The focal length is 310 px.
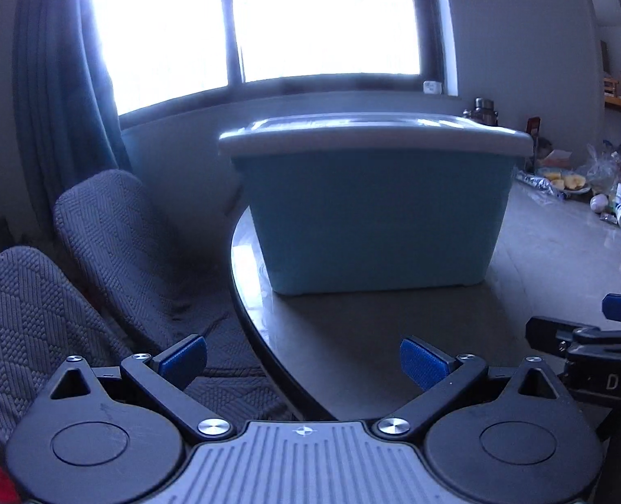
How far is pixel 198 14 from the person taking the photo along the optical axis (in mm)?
803

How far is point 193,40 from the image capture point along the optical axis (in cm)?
86.1

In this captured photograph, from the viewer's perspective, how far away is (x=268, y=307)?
13.30 inches

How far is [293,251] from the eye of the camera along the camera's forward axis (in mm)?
310

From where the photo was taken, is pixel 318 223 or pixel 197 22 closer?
pixel 318 223

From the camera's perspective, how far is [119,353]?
54.0cm

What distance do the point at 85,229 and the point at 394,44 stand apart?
1137mm

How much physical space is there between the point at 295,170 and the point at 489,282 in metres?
0.270

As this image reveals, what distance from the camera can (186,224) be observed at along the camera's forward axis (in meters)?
1.049

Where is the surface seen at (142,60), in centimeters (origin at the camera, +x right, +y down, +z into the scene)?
(-64.3, -75.3, 88.2)

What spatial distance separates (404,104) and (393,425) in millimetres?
980

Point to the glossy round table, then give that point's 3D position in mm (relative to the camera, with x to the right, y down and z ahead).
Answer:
(554, 269), at (350, 20, 334)

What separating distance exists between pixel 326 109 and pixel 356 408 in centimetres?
86.4

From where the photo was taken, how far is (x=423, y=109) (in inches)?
33.69

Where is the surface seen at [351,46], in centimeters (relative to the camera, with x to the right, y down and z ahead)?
(14.9, -74.1, 91.4)

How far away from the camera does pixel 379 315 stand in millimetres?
310

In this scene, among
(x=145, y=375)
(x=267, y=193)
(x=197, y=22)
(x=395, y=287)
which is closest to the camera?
(x=145, y=375)

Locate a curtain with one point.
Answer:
(65, 86)

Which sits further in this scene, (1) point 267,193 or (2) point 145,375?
(1) point 267,193

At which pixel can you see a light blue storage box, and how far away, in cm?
(375, 216), 28.3 cm

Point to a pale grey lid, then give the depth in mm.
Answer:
(375,136), 228 mm
